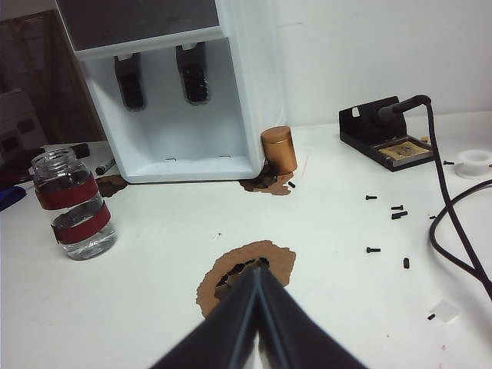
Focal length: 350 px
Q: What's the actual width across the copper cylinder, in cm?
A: ~4.6 cm
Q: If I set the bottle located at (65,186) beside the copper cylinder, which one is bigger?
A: the bottle
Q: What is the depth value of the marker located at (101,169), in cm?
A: ~69.0 cm
